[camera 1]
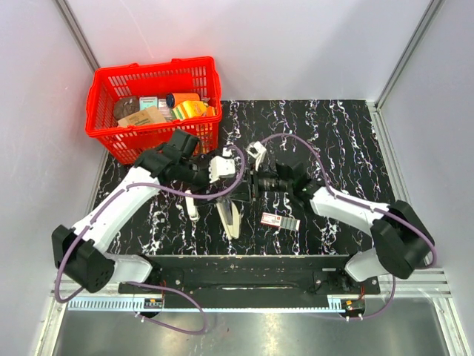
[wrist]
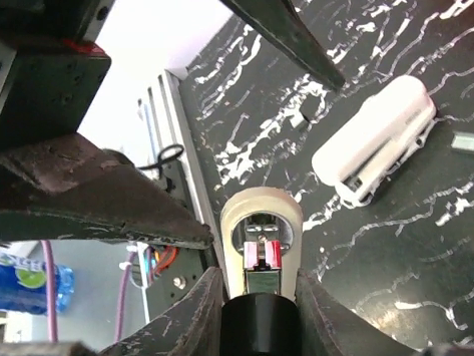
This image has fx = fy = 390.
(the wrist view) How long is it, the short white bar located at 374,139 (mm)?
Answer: Roughly 99 millimeters.
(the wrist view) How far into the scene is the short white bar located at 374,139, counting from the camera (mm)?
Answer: Roughly 301 millimeters.
